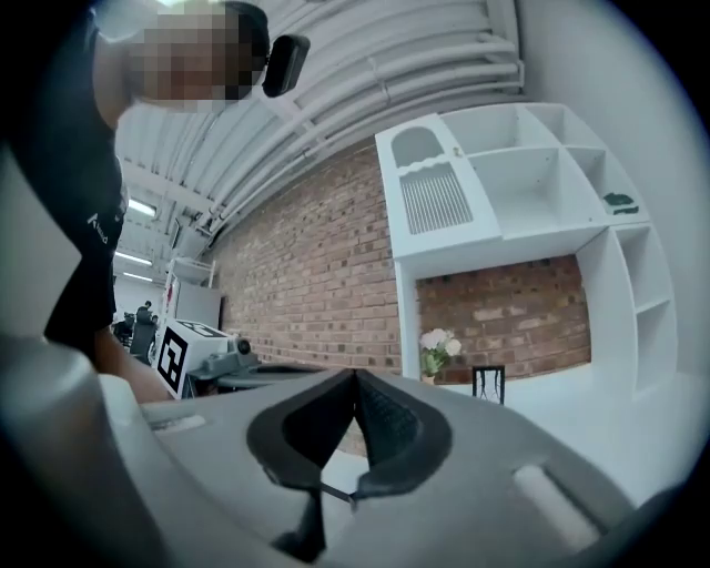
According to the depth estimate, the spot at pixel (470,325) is 0.61 m from the camera.
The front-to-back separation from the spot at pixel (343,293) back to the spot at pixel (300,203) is 0.43 m.
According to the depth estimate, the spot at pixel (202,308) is 1.58 m from the camera.
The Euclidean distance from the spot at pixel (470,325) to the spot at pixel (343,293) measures 0.67 m.
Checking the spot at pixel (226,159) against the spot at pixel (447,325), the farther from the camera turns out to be the spot at pixel (226,159).
